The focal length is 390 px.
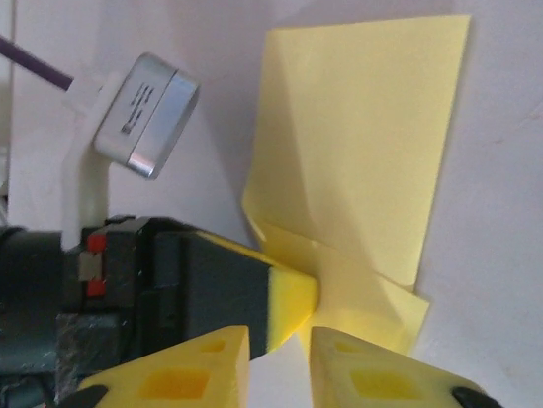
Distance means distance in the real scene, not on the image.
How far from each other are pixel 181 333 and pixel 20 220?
476mm

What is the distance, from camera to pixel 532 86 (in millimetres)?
121

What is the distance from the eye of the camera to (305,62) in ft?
0.586

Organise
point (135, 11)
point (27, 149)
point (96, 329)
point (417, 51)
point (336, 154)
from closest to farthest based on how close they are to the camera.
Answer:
point (96, 329) < point (417, 51) < point (336, 154) < point (135, 11) < point (27, 149)

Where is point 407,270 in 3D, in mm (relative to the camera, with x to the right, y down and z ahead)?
(54, 27, 154)

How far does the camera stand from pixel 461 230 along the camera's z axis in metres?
0.139

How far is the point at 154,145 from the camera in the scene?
13.5 centimetres

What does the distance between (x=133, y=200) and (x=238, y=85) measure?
14.1 centimetres

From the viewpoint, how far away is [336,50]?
0.167 metres

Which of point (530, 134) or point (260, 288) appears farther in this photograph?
point (260, 288)

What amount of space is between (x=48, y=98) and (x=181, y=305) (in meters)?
0.360

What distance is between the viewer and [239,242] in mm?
221

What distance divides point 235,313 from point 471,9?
137 mm

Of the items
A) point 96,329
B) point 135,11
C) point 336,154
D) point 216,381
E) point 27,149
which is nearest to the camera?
point 216,381

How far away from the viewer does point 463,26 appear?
0.133m

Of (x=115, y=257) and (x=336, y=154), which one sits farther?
(x=336, y=154)

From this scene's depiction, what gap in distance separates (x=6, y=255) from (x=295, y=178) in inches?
4.84

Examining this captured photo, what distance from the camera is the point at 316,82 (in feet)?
0.576

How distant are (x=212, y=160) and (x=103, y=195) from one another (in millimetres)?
93

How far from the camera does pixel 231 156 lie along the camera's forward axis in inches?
8.61

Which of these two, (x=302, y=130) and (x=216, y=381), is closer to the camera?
(x=216, y=381)

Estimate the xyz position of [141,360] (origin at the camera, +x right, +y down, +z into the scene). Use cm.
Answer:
(-2.4, 2.9, 7.3)

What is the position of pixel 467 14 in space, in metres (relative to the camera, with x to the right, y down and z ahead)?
(0.067, -0.065, 0.131)
